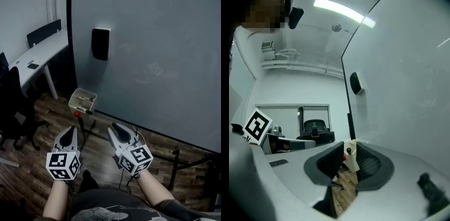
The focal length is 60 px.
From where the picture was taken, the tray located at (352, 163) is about 20 cm away.
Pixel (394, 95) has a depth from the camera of 15 cm.
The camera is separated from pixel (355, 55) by 32 cm.
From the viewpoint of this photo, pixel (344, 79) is 48 cm away.
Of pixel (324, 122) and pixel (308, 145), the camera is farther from pixel (324, 122).
